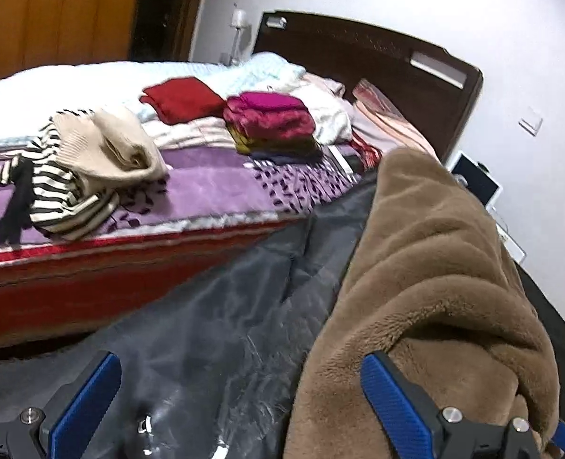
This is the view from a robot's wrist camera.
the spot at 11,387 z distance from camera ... 8.1 cm
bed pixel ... 199,184
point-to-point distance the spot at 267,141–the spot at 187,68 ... 92.3 cm
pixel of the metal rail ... not in frame
